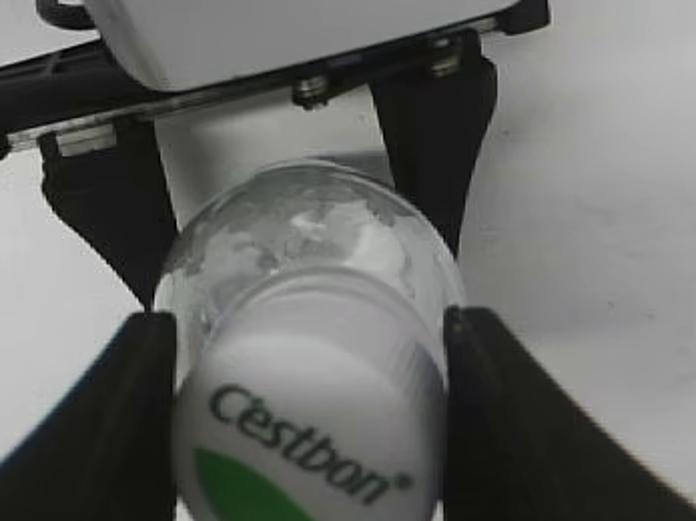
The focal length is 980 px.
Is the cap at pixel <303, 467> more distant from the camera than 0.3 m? no
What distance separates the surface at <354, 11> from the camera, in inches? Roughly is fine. roughly 6 in
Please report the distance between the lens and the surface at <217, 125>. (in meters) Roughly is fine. roughly 0.28 m
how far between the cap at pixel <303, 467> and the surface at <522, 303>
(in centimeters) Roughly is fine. roughly 19 cm
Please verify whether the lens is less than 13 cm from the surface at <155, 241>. no
